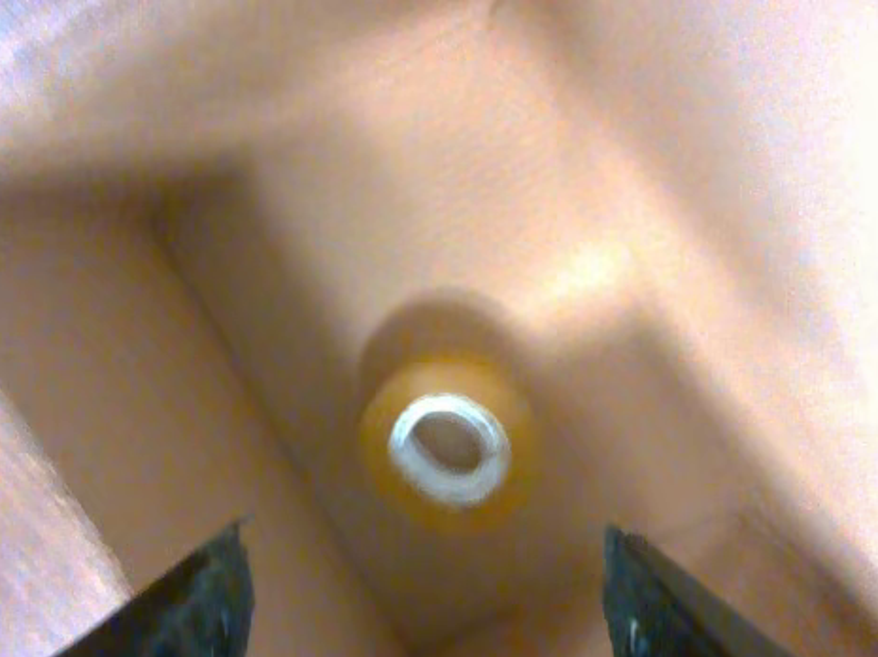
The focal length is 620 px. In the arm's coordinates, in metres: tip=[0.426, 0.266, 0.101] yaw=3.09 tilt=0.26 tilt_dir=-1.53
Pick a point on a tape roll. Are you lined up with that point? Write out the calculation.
Tape roll: pixel (455, 489)
Going straight down, the gripper lands at: (439, 390)
Offset right in the picture: about 0.006 m
Offset up in the picture: about -0.035 m
Picture right, in the arm's axes = (cos(yaw), sin(yaw)) = (cos(3.09), sin(3.09)) = (-0.999, 0.052)
Picture up, in the arm's axes = (-sin(yaw), cos(yaw)) = (-0.052, -0.999)
Move = offset right * picture right + offset up * picture up = 0.006 * (-0.999, 0.052) + (-0.035) * (-0.052, -0.999) = (-0.004, 0.035) m
Target = tip + move = (0.426, 0.266) + (-0.004, 0.035) = (0.422, 0.301) m
Length of the move = sqrt((-0.004)^2 + 0.035^2) = 0.035 m
Lined up (within 0.02 m)? 0.035 >= 0.02, so no
